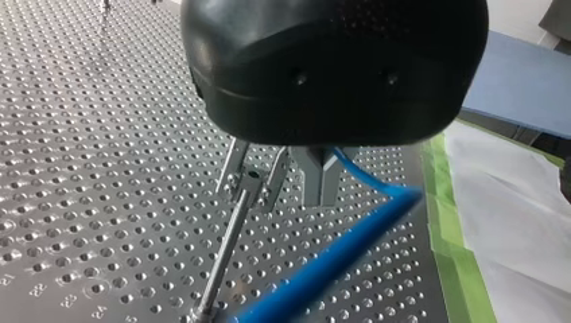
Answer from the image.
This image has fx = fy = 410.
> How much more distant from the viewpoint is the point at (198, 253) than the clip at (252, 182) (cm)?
10.6
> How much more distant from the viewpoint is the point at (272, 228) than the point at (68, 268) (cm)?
9.7
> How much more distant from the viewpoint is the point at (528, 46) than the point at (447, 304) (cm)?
83.0
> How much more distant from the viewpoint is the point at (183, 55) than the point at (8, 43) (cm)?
13.6
